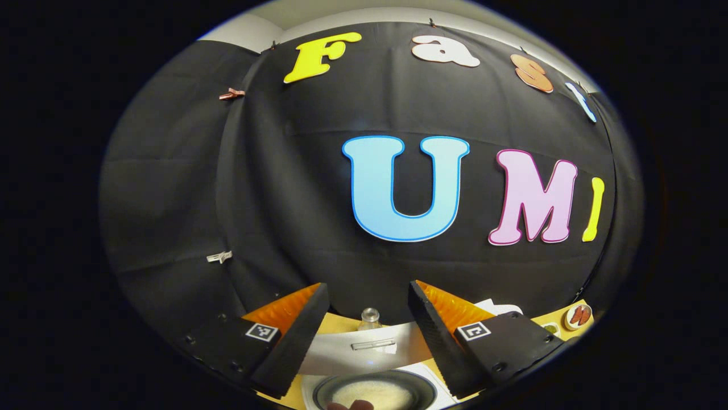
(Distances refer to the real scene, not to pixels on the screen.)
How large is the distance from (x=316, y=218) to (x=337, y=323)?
0.42 m

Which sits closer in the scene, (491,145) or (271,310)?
(271,310)

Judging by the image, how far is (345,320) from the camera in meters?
0.53

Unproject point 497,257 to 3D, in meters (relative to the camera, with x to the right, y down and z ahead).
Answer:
(0.380, 0.162, 0.402)

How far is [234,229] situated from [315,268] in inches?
14.04

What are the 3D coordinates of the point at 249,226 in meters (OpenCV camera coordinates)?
(-0.410, 0.075, 0.553)

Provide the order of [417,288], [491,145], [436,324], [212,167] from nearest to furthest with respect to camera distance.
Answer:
[436,324], [417,288], [491,145], [212,167]

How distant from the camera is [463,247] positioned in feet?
1.42

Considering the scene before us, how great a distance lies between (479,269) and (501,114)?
1.664 feet

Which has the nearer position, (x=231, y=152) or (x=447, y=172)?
(x=447, y=172)

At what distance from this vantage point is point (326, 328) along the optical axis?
0.47 meters

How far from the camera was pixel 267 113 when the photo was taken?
18.94 inches

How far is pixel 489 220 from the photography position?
1.313 feet

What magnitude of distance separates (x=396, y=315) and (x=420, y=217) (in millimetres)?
398

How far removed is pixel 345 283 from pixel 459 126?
1.998 feet

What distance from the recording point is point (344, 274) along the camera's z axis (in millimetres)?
522

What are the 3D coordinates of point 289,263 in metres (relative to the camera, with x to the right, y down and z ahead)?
(-0.257, 0.215, 0.556)

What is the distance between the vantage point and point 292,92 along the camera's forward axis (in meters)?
0.46

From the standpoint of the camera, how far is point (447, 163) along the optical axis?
403 millimetres

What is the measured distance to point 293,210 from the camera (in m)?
0.51

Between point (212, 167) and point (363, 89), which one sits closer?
point (363, 89)

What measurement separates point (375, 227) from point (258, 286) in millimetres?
568

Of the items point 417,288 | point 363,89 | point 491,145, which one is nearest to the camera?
point 417,288
